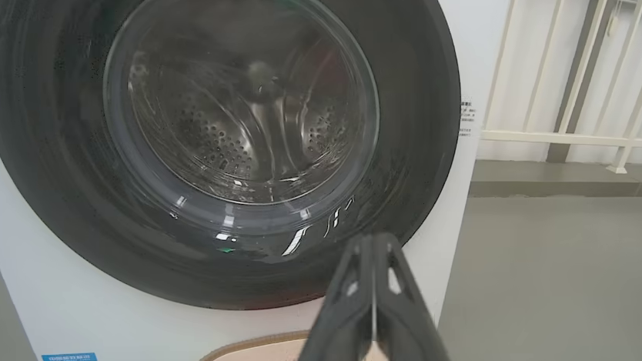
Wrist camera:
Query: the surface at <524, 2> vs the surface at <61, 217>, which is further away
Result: My answer is the surface at <524, 2>.
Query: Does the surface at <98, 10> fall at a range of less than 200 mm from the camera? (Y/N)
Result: N
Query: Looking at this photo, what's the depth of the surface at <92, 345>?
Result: Estimated at 542 mm.
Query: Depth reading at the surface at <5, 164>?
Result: Somewhere near 406 mm.
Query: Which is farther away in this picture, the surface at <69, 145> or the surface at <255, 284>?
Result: The surface at <255, 284> is further.
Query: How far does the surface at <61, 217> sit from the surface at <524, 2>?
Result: I'd say 1482 mm.
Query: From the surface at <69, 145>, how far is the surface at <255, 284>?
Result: roughly 249 mm
